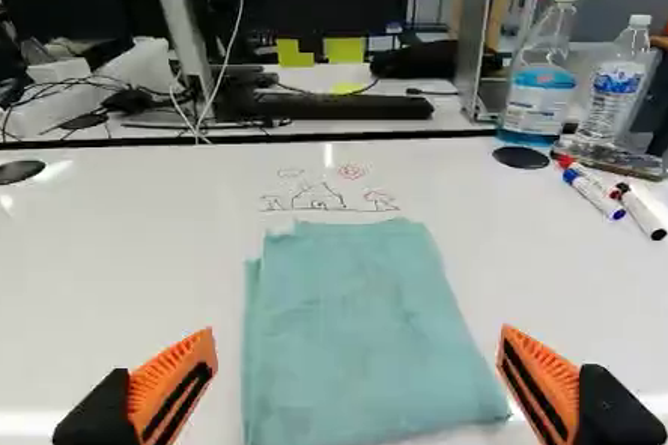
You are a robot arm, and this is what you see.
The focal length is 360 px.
width of the green towel in scene:
19 cm.
far object the spray bottle vs the white table:
The spray bottle.
dist the white table to the spray bottle:
72 cm.
foreground pick, the green towel vs the drawing:
The green towel.
